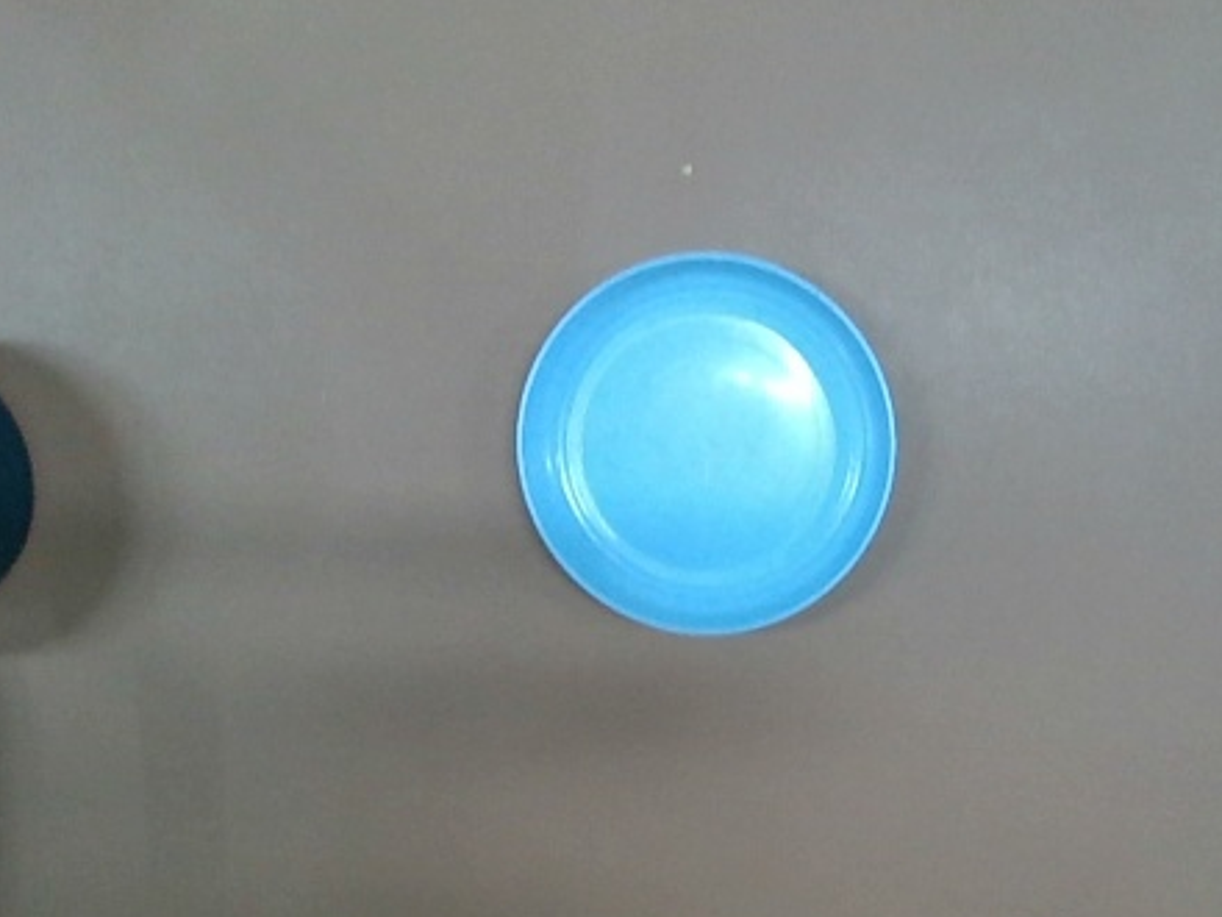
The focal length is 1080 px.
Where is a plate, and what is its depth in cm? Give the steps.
Location: (706, 423)
Edge pixels: (517, 443), (895, 443)
Size in the image = 895 - 517 = 378 px
Actual size ~ 19.7 cm
Depth = focal length * actual size / size in the image = 1080 * 19.7 / 378 = 56.3 cm
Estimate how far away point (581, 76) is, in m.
0.556
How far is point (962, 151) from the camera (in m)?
0.557
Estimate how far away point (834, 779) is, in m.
0.603
